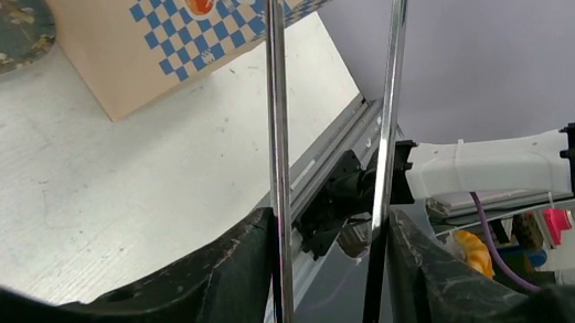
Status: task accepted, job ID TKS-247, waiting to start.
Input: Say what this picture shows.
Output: A gripper's two thin metal fingers reach over a white table with a brown, blue-checkered package on it, while a white and black robot arm and some colourful items appear to the right.
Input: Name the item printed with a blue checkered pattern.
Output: A brown cardboard box or bag
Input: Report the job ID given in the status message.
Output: The job ID is TKS-247.
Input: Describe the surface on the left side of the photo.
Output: It is a white tabletop with some small marks and specks on it.
Input: right of the claw: the spot seen at (167, 0)? Yes or no?
Output: No.
Input: Can you tell how far the spot seen at (167, 0) is from the camera? Tell me briefly.
Output: It's roughly 324 millimeters from the lens.
